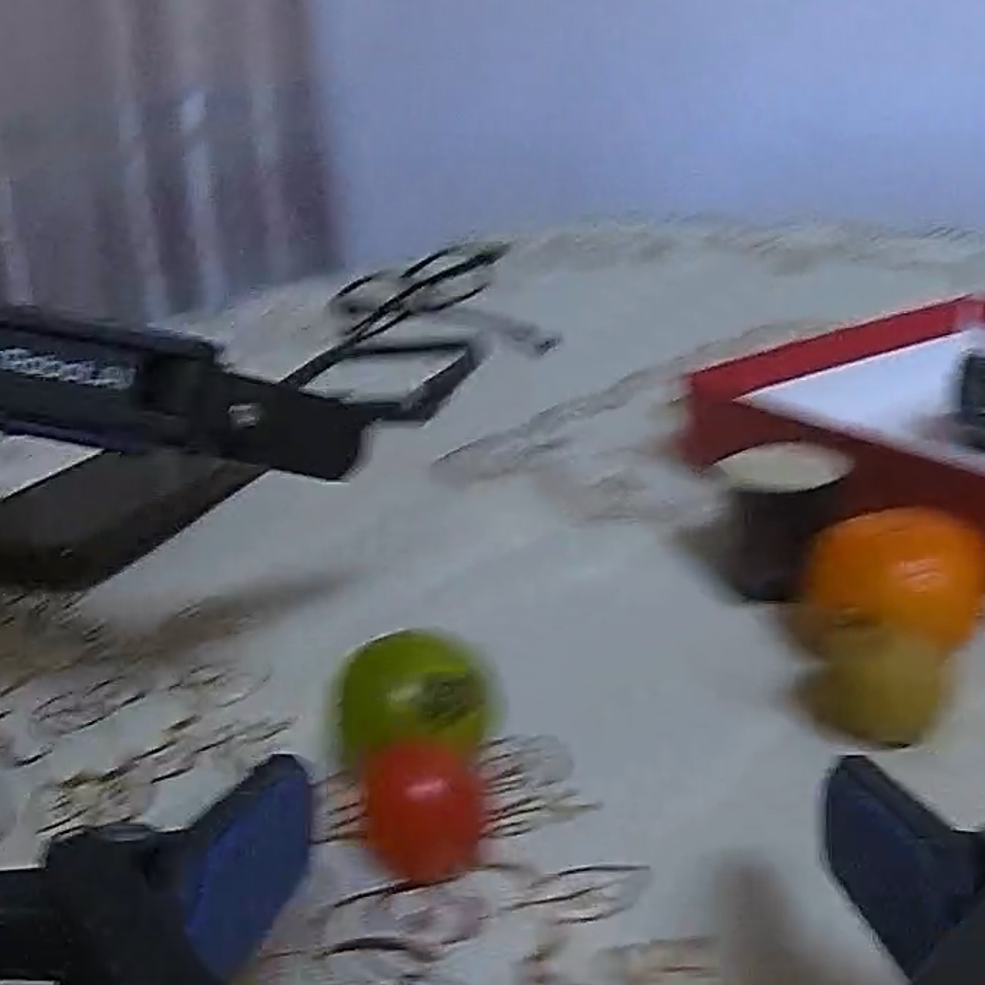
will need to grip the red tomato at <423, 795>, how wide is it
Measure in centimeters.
2.2 cm wide.
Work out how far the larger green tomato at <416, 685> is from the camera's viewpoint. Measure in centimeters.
21.1 cm, roughly.
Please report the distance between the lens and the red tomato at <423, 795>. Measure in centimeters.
I'd estimate 18.8 cm.
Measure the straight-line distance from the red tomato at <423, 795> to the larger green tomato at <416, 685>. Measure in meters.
Just about 0.028 m.
